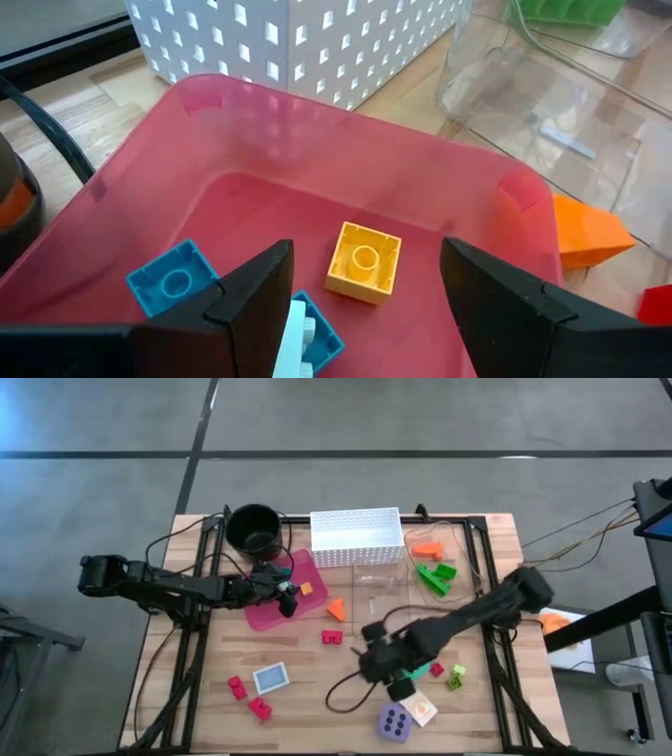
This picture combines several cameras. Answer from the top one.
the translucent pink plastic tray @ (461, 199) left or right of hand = right
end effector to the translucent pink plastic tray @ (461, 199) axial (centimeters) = 8.3
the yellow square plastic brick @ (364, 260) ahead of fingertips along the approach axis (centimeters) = 5.5
